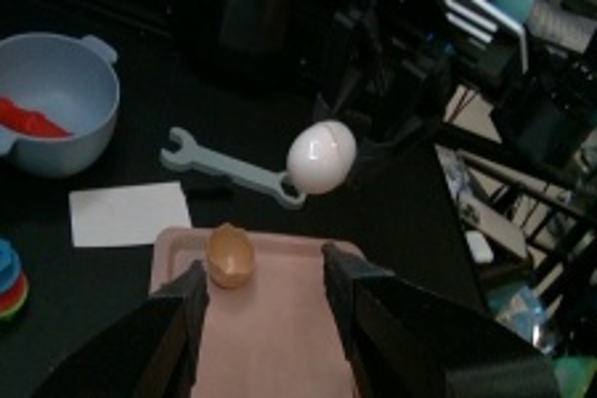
Find the distance between the brown egg at x=226, y=258 and the white card at x=131, y=216. I get 9.5 centimeters.
If I drew a straight line from the grey wrench at x=210, y=157 to the plate at x=250, y=356, how long would it be? 17.2 centimeters or so.
How far into the scene is the blue bowl, counting from the camera? That's 39.8 centimeters.
